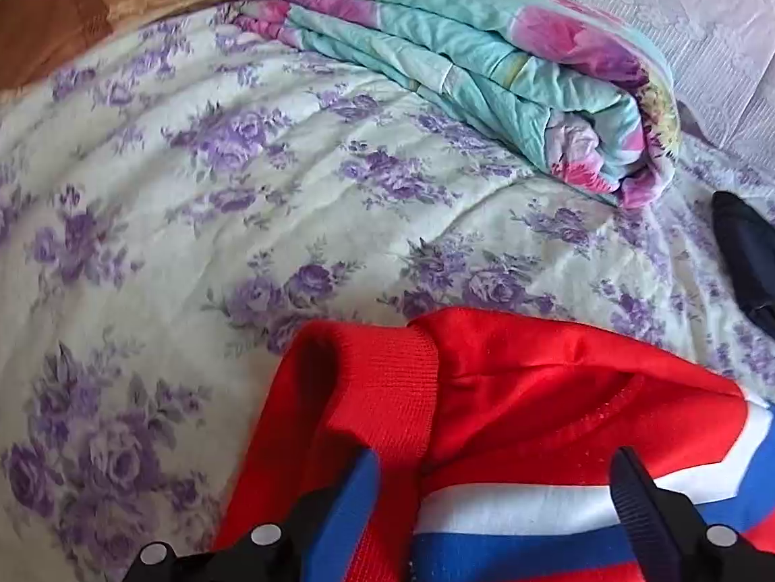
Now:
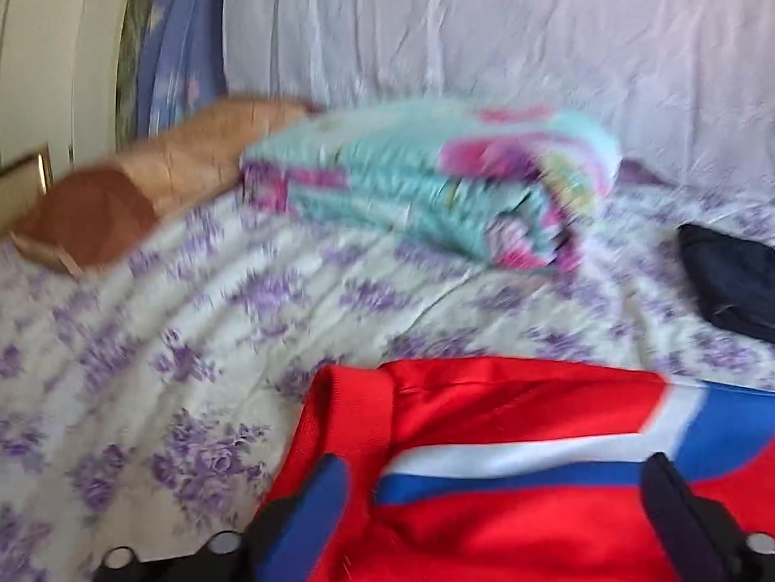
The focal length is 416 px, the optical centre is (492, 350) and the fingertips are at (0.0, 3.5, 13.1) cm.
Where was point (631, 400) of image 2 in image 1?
[721, 420]
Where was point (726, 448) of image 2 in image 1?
[769, 483]
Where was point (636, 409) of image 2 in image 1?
[723, 433]
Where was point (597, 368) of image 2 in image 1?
[681, 361]
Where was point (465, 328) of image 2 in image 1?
[520, 257]
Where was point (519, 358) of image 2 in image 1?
[605, 330]
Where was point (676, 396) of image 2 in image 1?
[752, 419]
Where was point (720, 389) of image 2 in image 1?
out of view
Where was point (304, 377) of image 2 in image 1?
[274, 295]
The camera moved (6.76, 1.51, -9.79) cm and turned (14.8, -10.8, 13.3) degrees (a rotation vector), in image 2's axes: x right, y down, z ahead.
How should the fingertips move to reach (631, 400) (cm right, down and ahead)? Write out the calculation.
In image 1: (721, 420)
Lens distortion: too large to triangulate
Estimated depth ≈ 24.5 cm
Right of the camera ≈ 8.5 cm
Down from the camera ≈ 3.1 cm
Offset = (right, down, depth) - fingertips = (8.5, 3.1, 24.5) - (0.0, 3.5, 13.1) = (8.5, -0.4, 11.4) cm
If I closed now, would that point be between the fingertips? no
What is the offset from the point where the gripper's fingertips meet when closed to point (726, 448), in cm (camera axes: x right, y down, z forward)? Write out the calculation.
In image 1: (769, 483)
Lens distortion: too large to triangulate
Estimated depth ≈ 24.5 cm
Right of the camera ≈ 15.8 cm
Down from the camera ≈ 6.7 cm
Offset = (right, down, depth) - fingertips = (15.8, 6.7, 24.5) - (0.0, 3.5, 13.1) = (15.8, 3.2, 11.4) cm
If I closed now, would that point be between the fingertips? no
